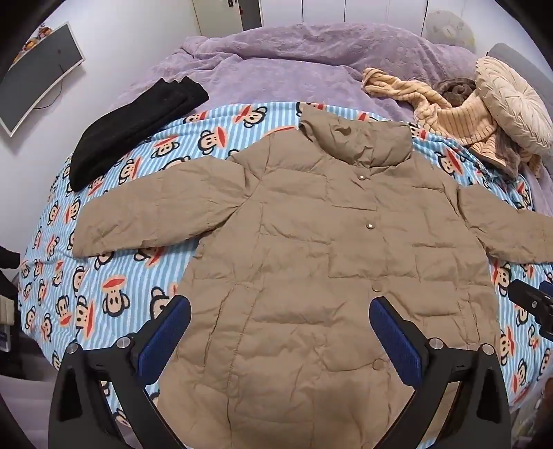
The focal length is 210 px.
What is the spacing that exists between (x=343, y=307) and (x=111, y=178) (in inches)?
22.58

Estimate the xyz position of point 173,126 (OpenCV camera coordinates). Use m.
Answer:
(-0.277, -0.290, 0.459)

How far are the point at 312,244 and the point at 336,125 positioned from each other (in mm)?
235

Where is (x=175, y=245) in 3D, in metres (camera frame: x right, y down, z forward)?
(-0.172, 0.015, 0.329)

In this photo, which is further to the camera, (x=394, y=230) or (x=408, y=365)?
(x=394, y=230)

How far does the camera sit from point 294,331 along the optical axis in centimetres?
23.2

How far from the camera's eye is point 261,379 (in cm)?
20.8

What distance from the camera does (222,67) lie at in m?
0.57

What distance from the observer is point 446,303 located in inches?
9.21

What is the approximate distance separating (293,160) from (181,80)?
0.54 metres

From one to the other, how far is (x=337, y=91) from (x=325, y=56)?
0.851 feet

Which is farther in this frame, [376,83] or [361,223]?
[376,83]

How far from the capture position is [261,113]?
0.45 meters

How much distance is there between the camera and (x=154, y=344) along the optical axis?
6.2cm

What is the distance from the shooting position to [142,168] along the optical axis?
399 mm

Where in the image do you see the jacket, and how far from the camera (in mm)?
[311,276], 269 mm

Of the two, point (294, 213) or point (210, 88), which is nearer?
point (294, 213)

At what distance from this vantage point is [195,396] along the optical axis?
203 millimetres
